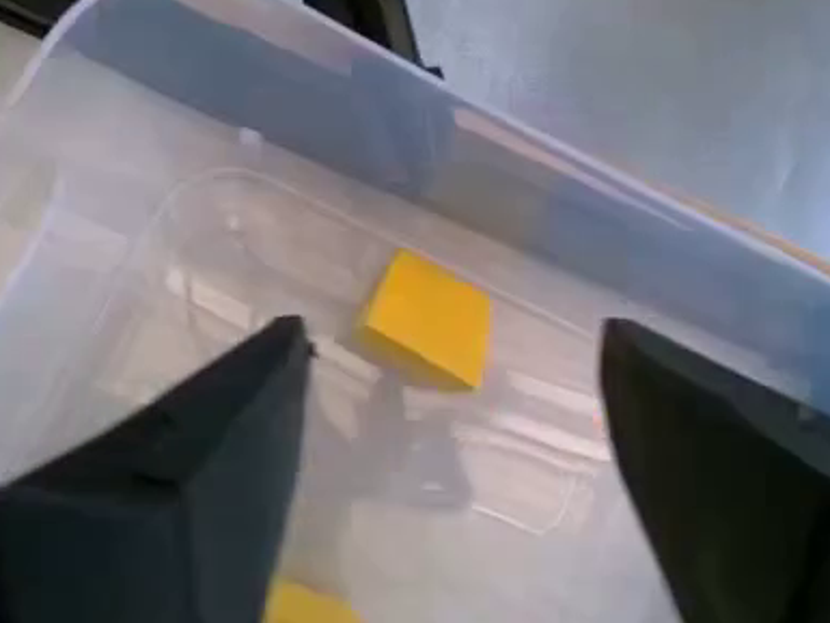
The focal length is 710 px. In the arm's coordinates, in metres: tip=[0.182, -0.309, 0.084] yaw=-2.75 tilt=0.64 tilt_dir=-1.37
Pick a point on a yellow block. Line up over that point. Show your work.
Yellow block: pixel (423, 324)
Spot straight below the gripper: (377, 390)
Gap right in the image ≈ 0.011 m
Gap up in the image ≈ 0.017 m
Image right, in the arm's axes = (cos(yaw), sin(yaw)) = (cos(-2.75), sin(-2.75)) = (-0.924, -0.382)
Image up, in the arm's axes = (-sin(yaw), cos(yaw)) = (0.382, -0.924)
Move = gap right * image right + gap up * image up = 0.011 * (-0.924, -0.382) + 0.017 * (0.382, -0.924) = (-0.004, -0.020) m
Goal = tip + move = (0.182, -0.309) + (-0.004, -0.020) = (0.178, -0.329) m
Distance to move = sqrt((-0.004)^2 + (-0.020)^2) = 0.02040 m
Lined up to begin with (within 0.02 m)? 0.02040 >= 0.02, so no
